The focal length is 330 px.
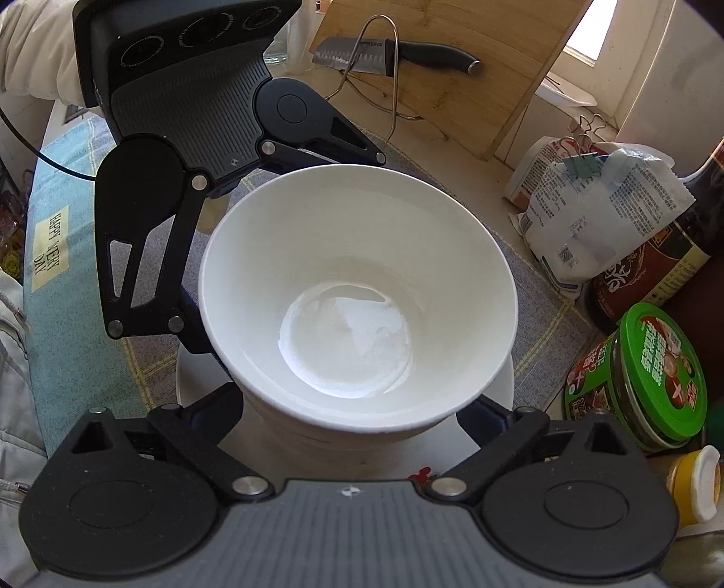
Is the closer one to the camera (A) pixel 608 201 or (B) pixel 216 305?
(B) pixel 216 305

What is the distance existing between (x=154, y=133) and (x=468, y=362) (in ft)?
0.508

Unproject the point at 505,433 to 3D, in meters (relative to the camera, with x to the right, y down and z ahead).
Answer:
(0.040, 0.032, 0.076)

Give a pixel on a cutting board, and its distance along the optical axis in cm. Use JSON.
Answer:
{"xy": [460, 101], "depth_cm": 26.4}

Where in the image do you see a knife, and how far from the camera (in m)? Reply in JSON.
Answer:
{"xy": [434, 56], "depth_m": 0.248}

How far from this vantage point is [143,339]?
0.209 m

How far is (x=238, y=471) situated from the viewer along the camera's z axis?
0.198 ft

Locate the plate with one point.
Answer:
(503, 383)

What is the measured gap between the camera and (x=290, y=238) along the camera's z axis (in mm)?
128

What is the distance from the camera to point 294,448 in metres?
0.167

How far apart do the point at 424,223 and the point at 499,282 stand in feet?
0.133

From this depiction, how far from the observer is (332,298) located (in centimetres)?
13.9

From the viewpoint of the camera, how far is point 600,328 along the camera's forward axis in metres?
0.239

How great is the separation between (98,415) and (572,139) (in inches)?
15.41

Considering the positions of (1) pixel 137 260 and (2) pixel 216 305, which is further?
(1) pixel 137 260

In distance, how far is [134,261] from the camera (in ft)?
0.384

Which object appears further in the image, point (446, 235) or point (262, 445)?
point (262, 445)

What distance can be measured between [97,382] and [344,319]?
0.194 m

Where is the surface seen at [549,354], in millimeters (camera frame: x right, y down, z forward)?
(153, 35, 225)

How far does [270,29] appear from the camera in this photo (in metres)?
0.110
